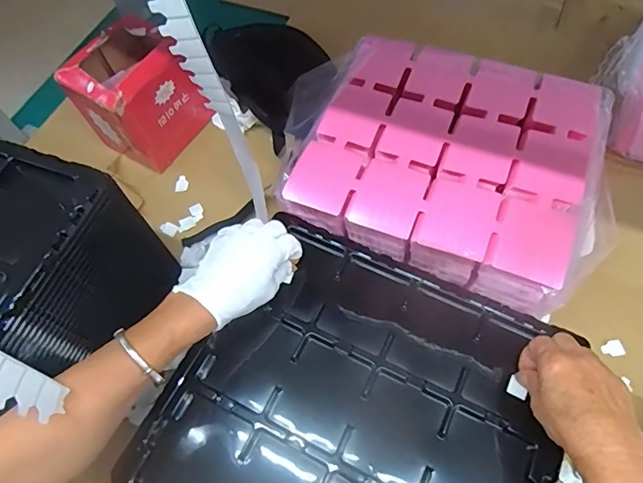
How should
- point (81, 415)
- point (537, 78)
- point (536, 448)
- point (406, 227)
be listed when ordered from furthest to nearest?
point (537, 78), point (406, 227), point (536, 448), point (81, 415)

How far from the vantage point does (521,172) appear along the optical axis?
52.8 cm

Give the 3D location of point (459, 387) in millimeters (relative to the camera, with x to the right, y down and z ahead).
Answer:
(139, 147, 461)

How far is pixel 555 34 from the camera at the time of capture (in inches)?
31.23

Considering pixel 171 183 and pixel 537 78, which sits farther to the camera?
pixel 171 183

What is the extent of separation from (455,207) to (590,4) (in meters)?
0.542

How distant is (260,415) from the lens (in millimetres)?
462

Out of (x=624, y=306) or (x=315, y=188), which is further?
(x=624, y=306)

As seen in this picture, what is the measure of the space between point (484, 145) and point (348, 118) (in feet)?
0.560

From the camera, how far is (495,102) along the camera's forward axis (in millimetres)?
574

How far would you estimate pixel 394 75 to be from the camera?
1.994 feet

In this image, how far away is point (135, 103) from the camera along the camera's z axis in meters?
0.630

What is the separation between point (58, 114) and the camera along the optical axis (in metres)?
0.808

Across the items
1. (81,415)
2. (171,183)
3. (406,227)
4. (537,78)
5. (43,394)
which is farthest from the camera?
(171,183)

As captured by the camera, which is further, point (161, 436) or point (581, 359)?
point (161, 436)

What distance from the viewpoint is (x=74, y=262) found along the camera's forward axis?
524 mm

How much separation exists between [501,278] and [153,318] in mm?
369

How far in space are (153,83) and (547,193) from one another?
1.735 feet

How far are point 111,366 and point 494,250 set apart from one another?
15.29 inches

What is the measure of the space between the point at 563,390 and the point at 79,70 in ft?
2.295

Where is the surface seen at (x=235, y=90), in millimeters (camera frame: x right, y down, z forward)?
(-147, -259, 784)

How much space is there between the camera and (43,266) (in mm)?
401

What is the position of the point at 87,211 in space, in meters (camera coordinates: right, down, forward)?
(-0.220, -0.028, 0.431)
